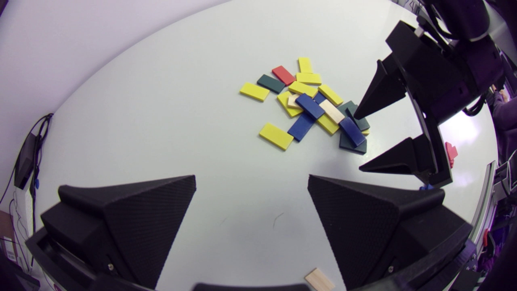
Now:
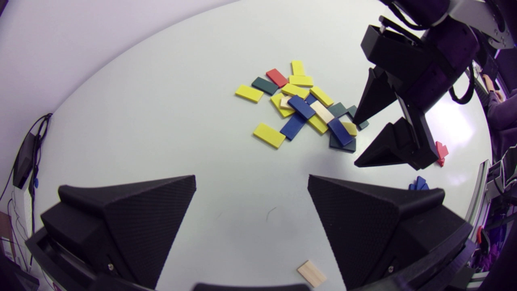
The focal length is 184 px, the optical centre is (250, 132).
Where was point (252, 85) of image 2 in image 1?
[257, 82]
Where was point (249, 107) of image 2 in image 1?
[255, 106]
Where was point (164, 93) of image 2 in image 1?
[166, 92]
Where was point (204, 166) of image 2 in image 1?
[207, 167]
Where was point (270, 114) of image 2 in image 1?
[276, 113]
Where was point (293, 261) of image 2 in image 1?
[300, 268]
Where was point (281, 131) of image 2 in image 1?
[288, 131]
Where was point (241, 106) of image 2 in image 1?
[247, 104]
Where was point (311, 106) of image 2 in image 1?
[320, 105]
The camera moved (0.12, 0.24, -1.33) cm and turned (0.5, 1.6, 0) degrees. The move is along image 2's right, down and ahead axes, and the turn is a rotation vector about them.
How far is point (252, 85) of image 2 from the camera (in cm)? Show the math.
Same point in image 1: (257, 82)
Lens distortion: small
Without the rotation = (257, 82) rotated by (-0.5, -1.6, 0) degrees = (252, 84)
Disparity in y = 84 - 85 = -1 px, too small to triangulate
Depth by eye: about 30.2 cm
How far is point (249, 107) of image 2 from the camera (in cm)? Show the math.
Same point in image 1: (255, 106)
Lens distortion: small
Without the rotation = (255, 106) rotated by (-0.5, -1.6, 0) degrees = (250, 108)
Disparity in x = 250 - 249 = 1 px, too small to triangulate
Depth by eye: about 28.6 cm
